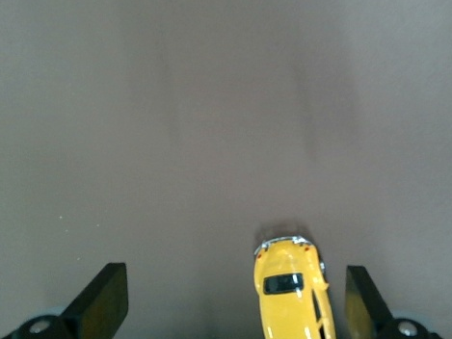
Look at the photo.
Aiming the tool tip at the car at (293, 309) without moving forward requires 3 centimeters to the right and 5 centimeters down.
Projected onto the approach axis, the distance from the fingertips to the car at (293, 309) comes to 5 centimeters.
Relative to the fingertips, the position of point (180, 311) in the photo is lower.
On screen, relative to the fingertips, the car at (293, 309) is lower.
